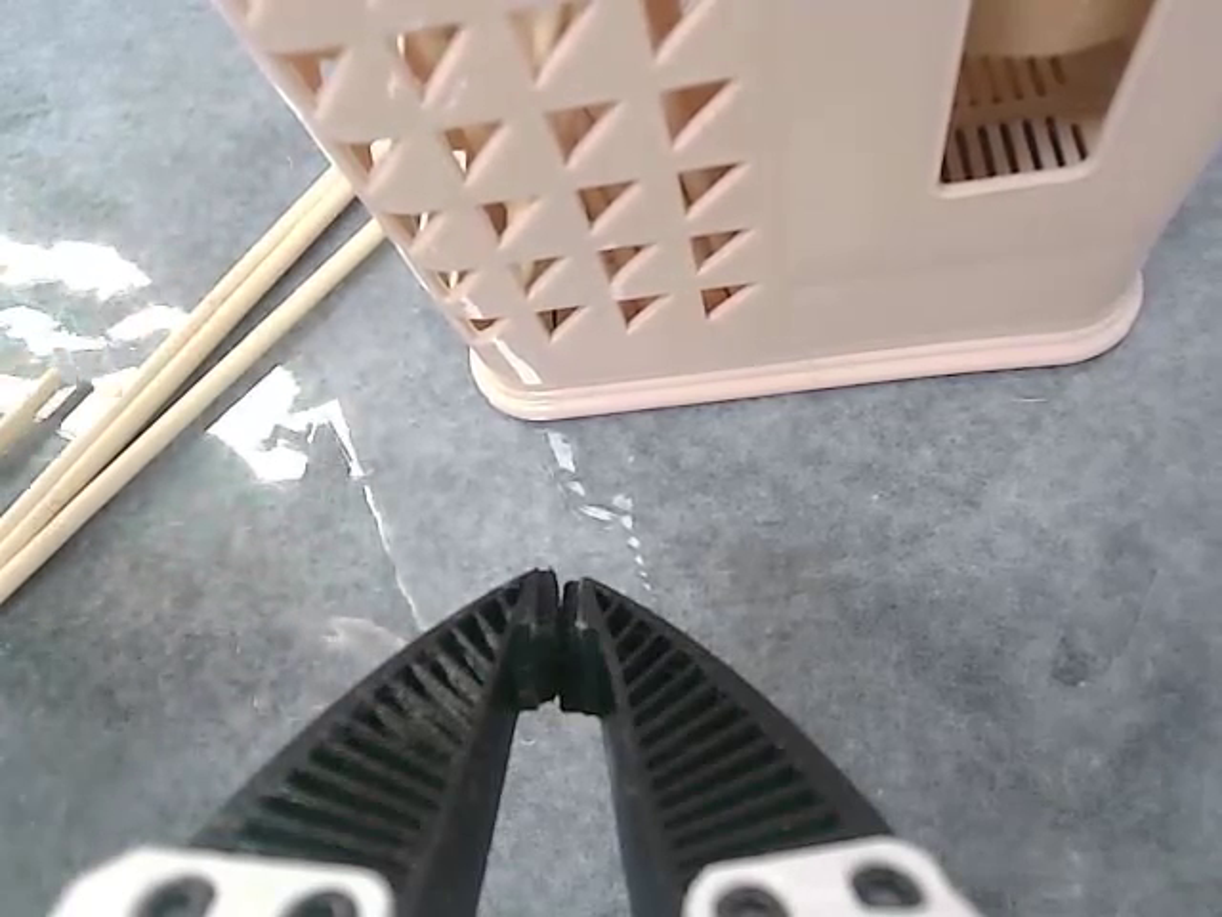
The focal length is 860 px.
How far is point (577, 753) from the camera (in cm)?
16.6
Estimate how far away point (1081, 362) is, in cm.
17.9
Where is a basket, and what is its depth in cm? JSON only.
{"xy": [860, 191], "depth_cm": 13.3}
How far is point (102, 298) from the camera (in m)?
0.24
